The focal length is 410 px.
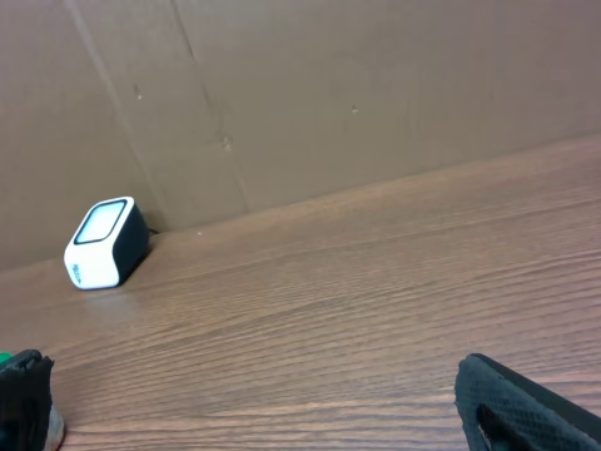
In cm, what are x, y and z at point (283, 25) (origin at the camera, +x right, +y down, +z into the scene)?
(-2.3, -26.3, 53.2)

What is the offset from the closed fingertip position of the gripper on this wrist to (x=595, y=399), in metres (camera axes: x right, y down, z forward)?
(0.189, 0.072, 0.170)

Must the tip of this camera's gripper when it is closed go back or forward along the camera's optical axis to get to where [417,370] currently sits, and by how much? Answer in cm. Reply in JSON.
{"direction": "forward", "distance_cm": 21.8}

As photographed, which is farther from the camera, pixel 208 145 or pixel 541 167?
pixel 208 145

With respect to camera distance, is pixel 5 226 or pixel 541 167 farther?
pixel 5 226

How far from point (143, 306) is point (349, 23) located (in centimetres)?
44.7

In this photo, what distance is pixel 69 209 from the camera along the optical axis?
2.261ft

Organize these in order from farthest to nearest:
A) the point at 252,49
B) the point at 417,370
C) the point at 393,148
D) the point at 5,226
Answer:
the point at 5,226, the point at 393,148, the point at 252,49, the point at 417,370

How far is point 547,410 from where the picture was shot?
0.07m

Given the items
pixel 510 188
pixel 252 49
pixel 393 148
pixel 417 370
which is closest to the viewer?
pixel 417 370

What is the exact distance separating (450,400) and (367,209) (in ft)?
1.02

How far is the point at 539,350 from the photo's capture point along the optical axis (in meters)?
0.30

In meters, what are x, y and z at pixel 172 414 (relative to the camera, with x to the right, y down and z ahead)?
(-0.107, 0.158, 0.330)

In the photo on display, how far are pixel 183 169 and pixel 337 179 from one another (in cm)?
24.4

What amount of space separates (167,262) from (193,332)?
0.629 ft

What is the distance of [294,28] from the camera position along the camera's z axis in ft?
1.75

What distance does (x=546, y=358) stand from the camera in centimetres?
29.7

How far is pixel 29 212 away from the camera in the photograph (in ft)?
2.29

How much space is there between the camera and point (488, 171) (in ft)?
1.86

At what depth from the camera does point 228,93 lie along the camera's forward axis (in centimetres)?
57.7

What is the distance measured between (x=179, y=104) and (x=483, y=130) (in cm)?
43.5

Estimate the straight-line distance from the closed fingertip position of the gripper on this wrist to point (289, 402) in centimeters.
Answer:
24.2

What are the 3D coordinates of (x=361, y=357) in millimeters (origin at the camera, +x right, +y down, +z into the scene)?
(49, 108, 337)

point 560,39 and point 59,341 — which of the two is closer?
point 59,341

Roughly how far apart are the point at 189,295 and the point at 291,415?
23.4 cm

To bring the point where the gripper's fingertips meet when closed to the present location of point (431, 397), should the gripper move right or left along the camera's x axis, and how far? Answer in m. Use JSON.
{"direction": "right", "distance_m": 0.099}

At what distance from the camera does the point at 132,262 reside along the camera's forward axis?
0.58 metres
